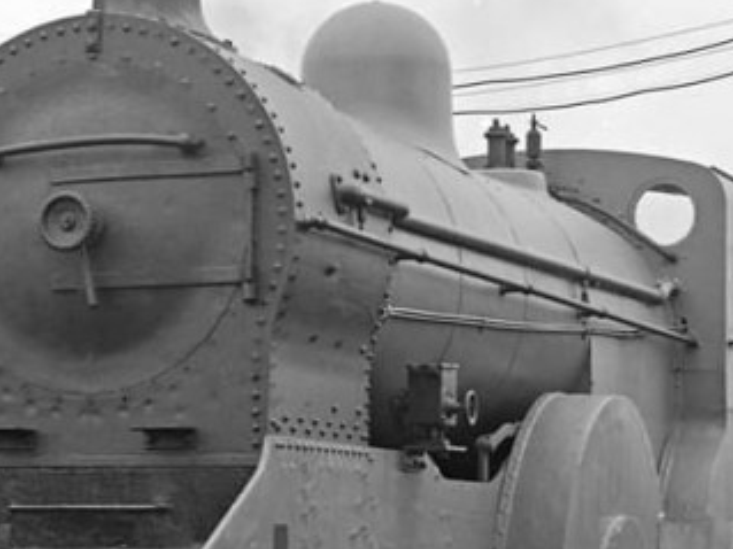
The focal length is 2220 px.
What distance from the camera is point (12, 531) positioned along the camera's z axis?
8.52 m

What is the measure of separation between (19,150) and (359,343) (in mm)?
1521

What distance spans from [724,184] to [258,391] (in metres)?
5.14

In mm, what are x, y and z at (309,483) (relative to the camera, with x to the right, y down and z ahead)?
(-214, 779, 8263)

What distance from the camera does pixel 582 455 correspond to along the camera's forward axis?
10115mm

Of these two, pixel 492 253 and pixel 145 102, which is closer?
pixel 145 102

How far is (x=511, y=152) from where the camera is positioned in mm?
12287

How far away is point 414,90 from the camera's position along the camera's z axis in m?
10.6

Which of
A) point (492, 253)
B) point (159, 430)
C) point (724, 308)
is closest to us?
point (159, 430)

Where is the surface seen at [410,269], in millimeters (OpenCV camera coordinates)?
(181, -19, 9240)

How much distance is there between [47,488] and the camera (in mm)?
8531

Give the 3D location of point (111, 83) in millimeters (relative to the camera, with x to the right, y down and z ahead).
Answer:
(-967, -722, 8460)

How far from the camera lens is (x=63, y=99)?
335 inches

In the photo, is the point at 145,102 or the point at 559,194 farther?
the point at 559,194

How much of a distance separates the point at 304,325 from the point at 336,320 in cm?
24

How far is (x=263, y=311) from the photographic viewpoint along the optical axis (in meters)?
8.13

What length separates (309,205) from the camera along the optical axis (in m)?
8.21

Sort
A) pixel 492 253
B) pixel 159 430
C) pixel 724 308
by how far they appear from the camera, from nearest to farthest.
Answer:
pixel 159 430
pixel 492 253
pixel 724 308

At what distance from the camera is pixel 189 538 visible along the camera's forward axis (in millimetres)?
8297

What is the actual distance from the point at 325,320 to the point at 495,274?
1849 mm

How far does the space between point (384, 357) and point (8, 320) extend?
1.61m

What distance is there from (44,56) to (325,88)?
216 centimetres

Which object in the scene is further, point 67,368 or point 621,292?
point 621,292
